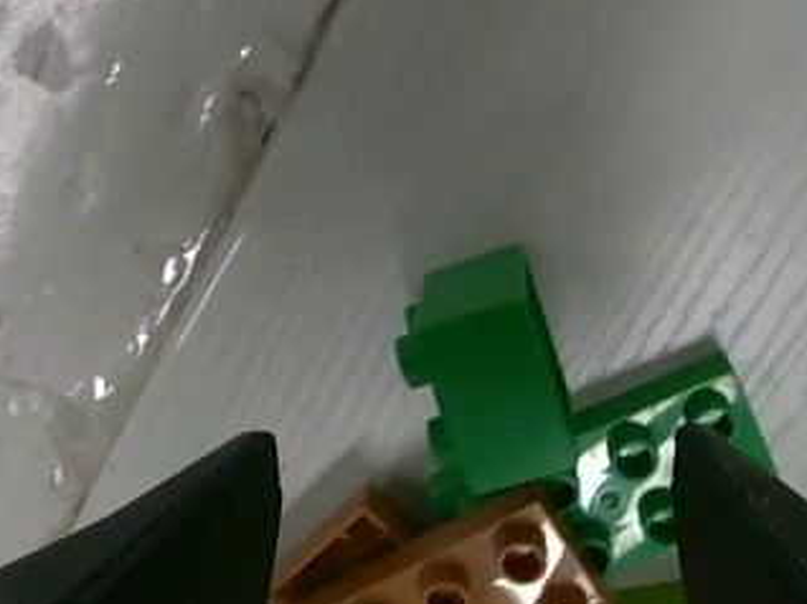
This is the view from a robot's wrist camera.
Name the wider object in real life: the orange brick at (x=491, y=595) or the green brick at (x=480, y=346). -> The orange brick.
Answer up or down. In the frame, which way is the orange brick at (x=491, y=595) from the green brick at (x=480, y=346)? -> Down.
